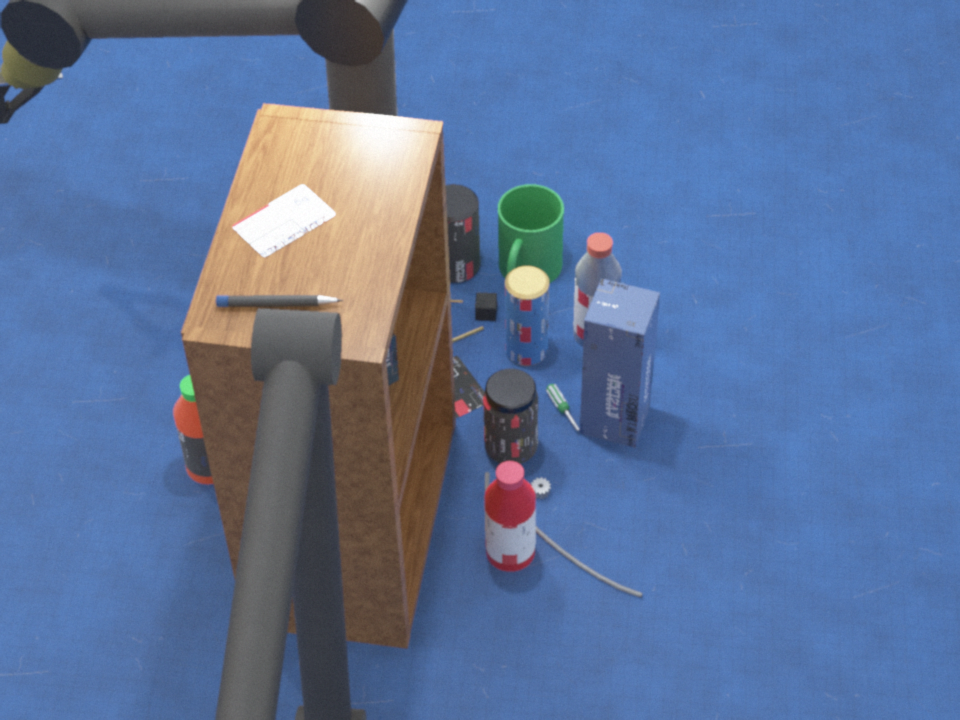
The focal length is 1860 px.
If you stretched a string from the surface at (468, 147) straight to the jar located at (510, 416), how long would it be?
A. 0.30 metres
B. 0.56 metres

B

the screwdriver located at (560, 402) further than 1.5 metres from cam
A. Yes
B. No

A

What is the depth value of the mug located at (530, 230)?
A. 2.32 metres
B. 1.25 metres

A

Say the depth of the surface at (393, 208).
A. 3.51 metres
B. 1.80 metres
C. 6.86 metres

B

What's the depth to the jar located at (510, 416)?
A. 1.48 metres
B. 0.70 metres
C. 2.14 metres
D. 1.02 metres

C

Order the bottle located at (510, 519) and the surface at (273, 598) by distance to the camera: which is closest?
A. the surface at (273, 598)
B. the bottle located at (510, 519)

A

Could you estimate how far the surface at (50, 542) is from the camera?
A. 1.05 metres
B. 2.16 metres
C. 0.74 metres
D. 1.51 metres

B

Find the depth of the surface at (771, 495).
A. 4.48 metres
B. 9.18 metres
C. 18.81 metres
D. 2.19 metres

D

